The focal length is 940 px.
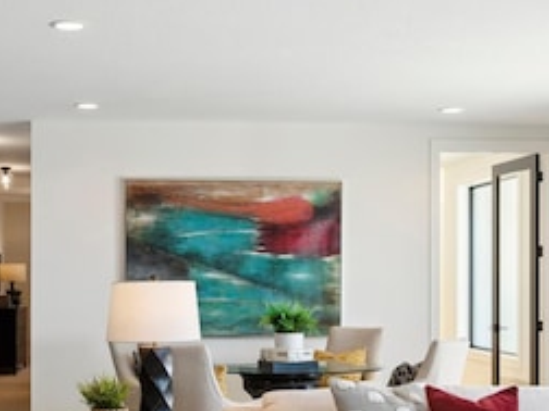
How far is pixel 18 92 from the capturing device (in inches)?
248

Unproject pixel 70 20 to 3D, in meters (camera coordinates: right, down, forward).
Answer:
(-1.00, -0.90, 4.64)

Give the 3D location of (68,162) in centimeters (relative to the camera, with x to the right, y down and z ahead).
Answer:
(-165, -35, 747)

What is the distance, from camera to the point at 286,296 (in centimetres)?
769

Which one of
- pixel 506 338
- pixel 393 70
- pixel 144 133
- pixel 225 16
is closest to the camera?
pixel 225 16

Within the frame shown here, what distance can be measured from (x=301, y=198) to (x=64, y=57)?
291cm

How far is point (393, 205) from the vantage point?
7920mm

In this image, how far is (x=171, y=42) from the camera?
511cm

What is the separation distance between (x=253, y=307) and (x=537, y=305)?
93.8 inches

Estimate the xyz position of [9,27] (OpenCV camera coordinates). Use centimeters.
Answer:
(-133, -90, 473)

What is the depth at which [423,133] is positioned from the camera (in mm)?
8007

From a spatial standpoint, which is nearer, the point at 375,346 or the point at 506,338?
the point at 375,346

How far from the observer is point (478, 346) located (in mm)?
10487

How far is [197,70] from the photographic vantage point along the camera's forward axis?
19.0 feet

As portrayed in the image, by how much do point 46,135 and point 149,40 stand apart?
2685mm

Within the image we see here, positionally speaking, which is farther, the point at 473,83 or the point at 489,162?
the point at 489,162

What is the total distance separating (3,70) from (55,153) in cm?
184

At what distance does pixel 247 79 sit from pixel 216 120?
1.58m

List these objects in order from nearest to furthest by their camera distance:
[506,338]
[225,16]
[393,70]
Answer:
[225,16] → [393,70] → [506,338]

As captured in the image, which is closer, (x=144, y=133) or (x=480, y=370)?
(x=144, y=133)

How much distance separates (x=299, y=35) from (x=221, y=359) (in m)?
3.34

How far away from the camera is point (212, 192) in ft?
25.2

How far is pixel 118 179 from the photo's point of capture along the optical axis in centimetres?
754
